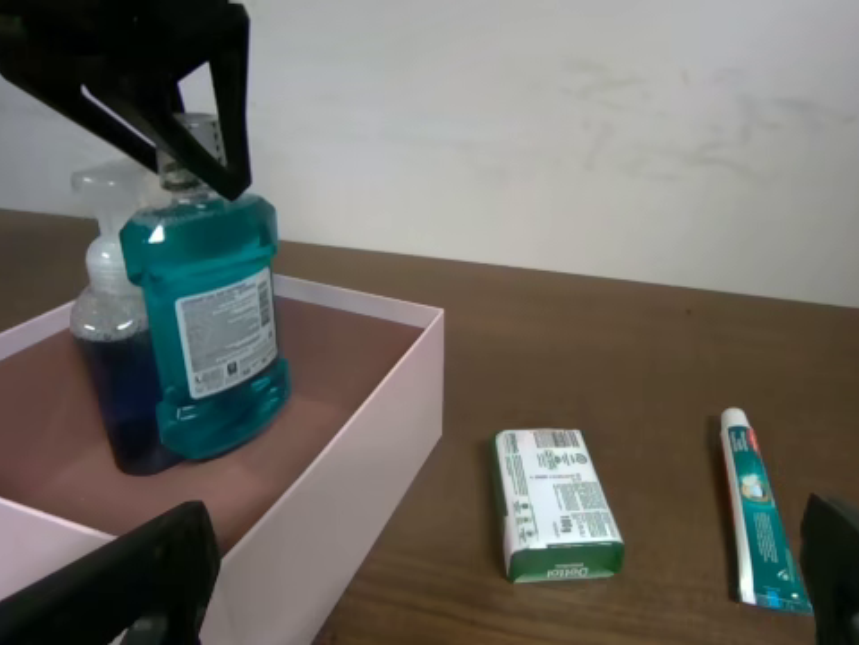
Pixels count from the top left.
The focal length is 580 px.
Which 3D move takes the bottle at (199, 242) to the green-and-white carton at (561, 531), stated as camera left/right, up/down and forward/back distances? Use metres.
right 0.17, then down 0.14, then forward 0.02
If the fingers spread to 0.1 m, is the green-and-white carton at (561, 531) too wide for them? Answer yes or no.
no
